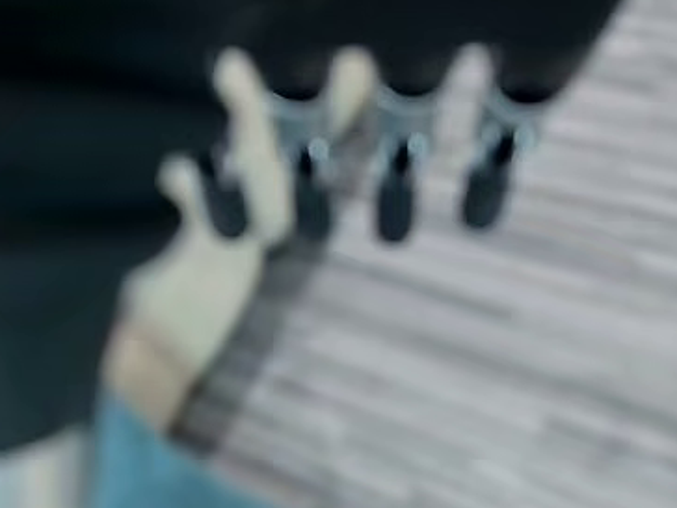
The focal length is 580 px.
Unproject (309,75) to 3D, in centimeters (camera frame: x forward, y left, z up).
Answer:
(11.5, 0.5, 3.2)

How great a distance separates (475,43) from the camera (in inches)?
3.63

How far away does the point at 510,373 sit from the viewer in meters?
0.663

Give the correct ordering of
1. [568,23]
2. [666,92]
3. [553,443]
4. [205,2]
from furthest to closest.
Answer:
1. [666,92]
2. [553,443]
3. [568,23]
4. [205,2]

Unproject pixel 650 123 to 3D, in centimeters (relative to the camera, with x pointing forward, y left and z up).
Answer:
(85.0, -44.1, 18.1)

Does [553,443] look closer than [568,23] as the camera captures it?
No

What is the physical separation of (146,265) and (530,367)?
65.3 cm

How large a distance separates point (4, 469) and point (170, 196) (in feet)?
0.138

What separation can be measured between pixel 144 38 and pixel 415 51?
0.048 m

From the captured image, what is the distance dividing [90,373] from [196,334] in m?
0.670

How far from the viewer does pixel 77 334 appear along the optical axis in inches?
2.84

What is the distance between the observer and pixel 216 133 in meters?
0.071

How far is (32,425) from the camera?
75 millimetres

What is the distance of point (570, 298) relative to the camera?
2.324 feet

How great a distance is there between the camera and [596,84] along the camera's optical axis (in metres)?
0.914

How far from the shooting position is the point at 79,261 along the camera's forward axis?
6.6 cm

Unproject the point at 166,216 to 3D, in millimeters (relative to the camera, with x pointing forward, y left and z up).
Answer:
(71, 20, 4)

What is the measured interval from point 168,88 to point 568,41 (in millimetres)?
59

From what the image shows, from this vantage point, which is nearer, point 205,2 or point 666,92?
point 205,2

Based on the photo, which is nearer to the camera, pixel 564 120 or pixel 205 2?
pixel 205 2

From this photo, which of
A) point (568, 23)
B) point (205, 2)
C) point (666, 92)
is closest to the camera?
point (205, 2)

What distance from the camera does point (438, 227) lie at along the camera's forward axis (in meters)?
0.815
